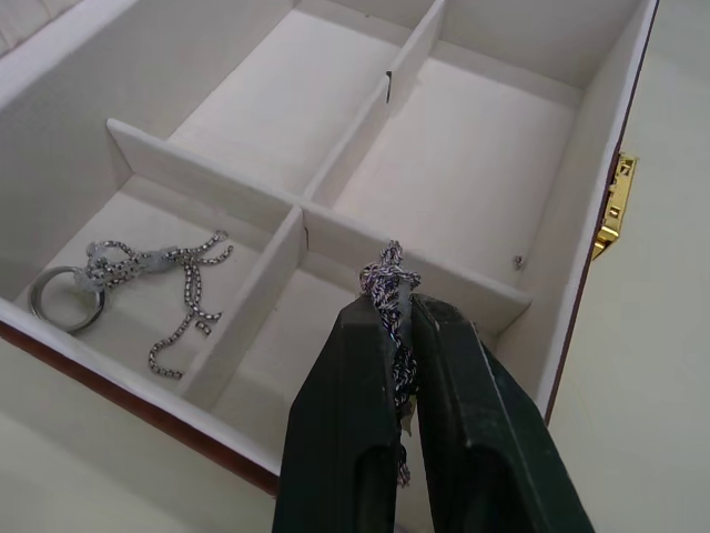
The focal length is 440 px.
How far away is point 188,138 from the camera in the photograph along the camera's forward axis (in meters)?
0.187

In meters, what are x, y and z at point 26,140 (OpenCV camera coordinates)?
(-0.099, -0.037, 0.132)

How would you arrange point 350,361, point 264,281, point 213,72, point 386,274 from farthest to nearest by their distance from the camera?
point 213,72, point 264,281, point 386,274, point 350,361

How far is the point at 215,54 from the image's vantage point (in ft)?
0.635

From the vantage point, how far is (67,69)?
0.452 feet

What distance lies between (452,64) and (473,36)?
0.62 inches

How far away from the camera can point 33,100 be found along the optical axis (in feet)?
0.431

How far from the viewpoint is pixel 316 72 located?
0.702 feet

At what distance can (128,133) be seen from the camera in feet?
0.497

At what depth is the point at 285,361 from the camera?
0.478 feet

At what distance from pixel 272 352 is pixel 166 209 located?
69 mm

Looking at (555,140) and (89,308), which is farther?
(555,140)

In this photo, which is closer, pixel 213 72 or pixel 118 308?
pixel 118 308

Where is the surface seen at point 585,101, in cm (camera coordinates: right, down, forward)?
(10.4, -7.3, 19.7)

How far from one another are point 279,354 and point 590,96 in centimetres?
16.9

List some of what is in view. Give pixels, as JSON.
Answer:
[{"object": "bunched thin silvery chain", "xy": [384, 291]}, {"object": "small ring", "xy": [38, 297]}]

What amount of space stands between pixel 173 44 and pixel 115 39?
0.026 m

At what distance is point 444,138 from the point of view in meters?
0.198
